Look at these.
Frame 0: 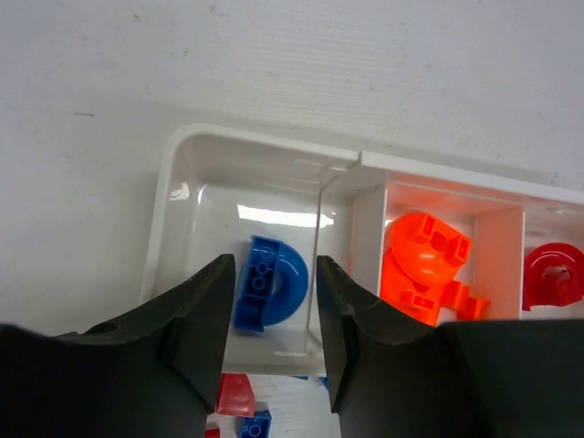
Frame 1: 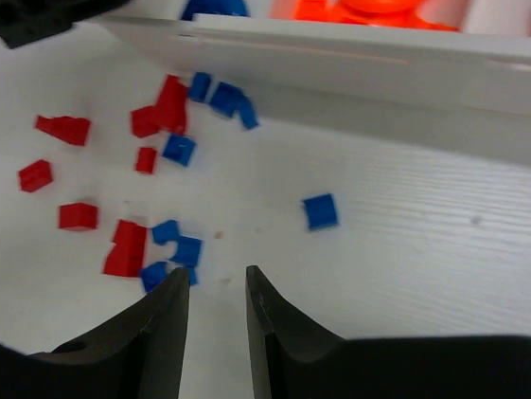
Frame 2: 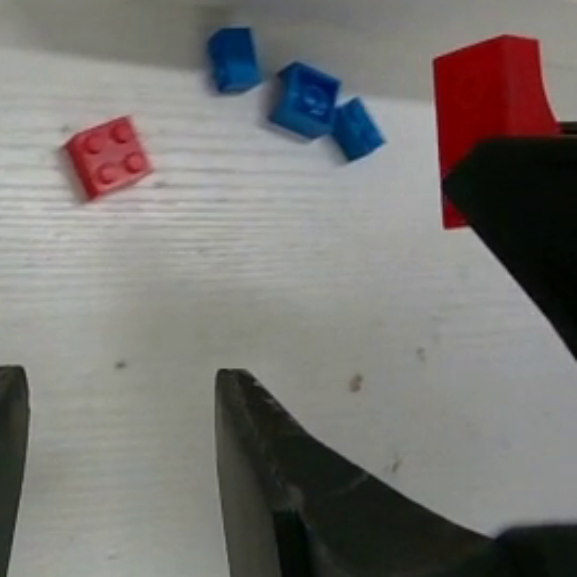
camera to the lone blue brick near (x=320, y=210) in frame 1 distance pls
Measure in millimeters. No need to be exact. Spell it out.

One hundred ninety-four millimetres.

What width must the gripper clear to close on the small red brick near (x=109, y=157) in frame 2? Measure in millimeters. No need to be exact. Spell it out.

Eighteen millimetres.

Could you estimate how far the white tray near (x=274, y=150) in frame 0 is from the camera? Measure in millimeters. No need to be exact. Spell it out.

One hundred fifty-eight millimetres.

